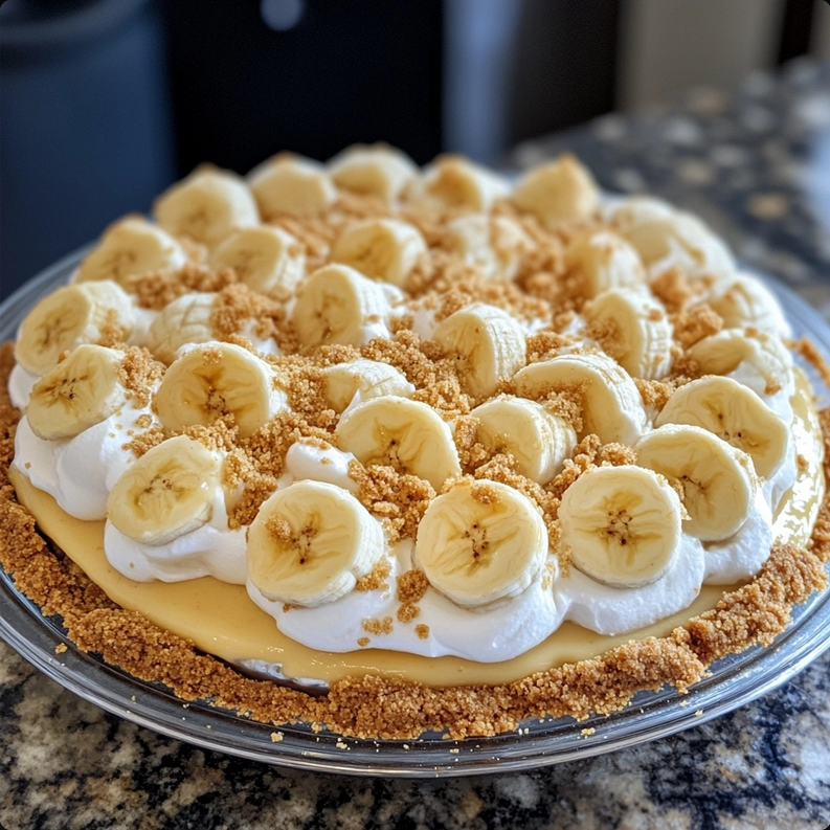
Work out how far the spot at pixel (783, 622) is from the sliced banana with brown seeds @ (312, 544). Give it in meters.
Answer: About 0.13m, straight-line.
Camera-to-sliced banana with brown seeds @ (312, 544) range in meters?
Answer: The camera is 0.41m from the sliced banana with brown seeds @ (312, 544).
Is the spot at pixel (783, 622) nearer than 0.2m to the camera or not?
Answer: no
